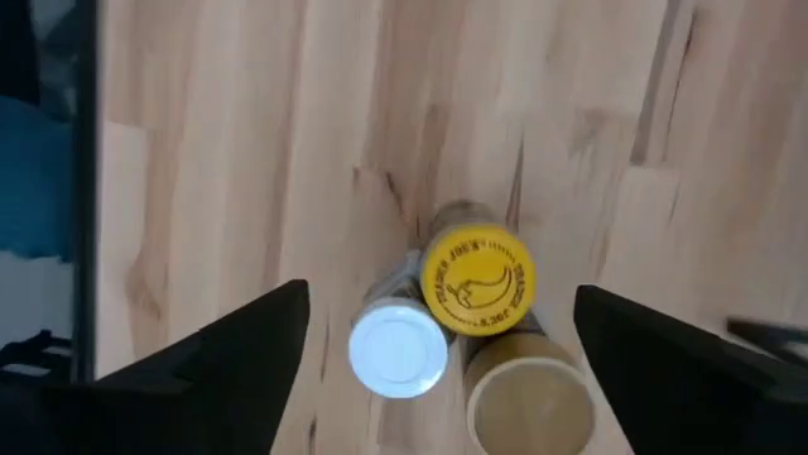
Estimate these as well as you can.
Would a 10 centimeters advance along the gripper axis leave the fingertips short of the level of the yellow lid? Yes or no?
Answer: No.
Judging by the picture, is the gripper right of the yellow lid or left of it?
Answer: Left.
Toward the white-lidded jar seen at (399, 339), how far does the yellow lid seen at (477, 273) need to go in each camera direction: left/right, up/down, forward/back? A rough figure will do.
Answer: Left by 3 centimeters, down by 3 centimeters, forward by 1 centimeter.
